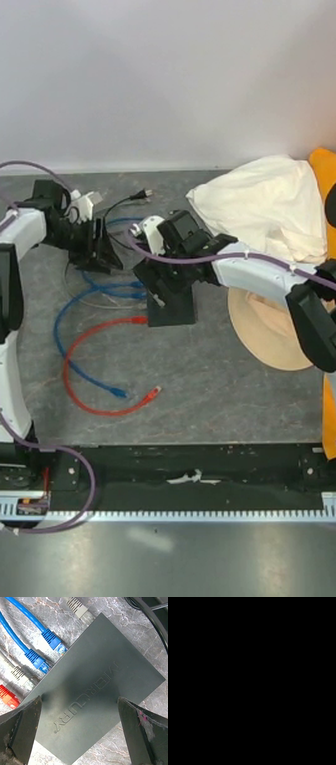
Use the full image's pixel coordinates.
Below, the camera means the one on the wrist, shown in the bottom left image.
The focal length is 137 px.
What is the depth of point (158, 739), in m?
0.073
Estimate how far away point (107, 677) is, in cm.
14.8
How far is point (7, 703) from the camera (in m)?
0.166
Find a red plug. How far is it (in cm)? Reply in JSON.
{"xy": [6, 696], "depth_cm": 16.4}
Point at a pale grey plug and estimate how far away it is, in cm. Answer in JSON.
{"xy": [80, 611], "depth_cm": 14.2}
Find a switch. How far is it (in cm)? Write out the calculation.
Position in the image: (96, 698)
Endpoints: (56, 663), (115, 725)
Size in the image = √((115 − 56)² + (725 − 663)²) = 86 px
Physical size ≈ 9.8 cm
Depth = focal length × physical size / size in the image = 137 × 9.8 / 86 = 15.6 cm
